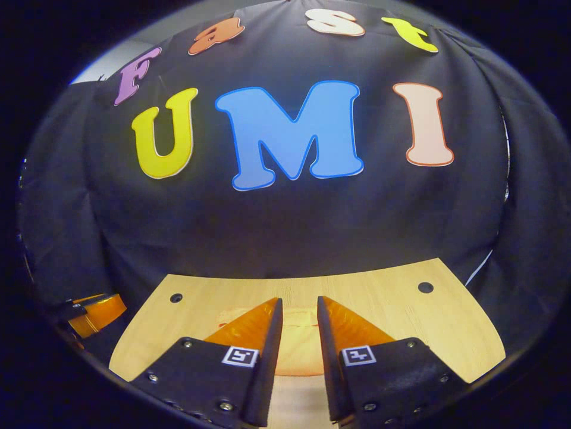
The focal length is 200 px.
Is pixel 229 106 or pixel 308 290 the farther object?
pixel 308 290

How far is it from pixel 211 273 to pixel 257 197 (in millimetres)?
394

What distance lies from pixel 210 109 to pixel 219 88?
82 mm

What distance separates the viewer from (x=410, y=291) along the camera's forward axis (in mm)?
438

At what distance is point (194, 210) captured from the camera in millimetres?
567

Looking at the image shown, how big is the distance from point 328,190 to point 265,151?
20.6cm

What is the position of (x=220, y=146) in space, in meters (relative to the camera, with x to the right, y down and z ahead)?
(-0.182, -0.214, 0.479)

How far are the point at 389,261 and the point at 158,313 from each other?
2.676ft

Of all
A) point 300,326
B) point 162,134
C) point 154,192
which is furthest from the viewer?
point 154,192

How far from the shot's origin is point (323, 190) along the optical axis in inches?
19.83

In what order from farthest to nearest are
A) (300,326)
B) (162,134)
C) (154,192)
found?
1. (154,192)
2. (162,134)
3. (300,326)

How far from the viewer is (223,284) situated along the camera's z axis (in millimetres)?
612

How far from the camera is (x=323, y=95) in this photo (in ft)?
1.310

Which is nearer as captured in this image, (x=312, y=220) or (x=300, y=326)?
(x=300, y=326)

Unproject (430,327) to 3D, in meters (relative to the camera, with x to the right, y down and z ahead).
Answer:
(0.353, 0.317, 0.285)

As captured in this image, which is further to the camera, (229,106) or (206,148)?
(206,148)

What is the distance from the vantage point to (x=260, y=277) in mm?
642

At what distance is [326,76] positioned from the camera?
37.6cm

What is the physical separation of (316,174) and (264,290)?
1.410 feet

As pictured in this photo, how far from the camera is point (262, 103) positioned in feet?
1.390

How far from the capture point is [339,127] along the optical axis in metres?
0.431

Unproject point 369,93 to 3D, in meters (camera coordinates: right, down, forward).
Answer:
(0.216, -0.372, 0.379)

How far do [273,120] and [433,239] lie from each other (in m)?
0.663
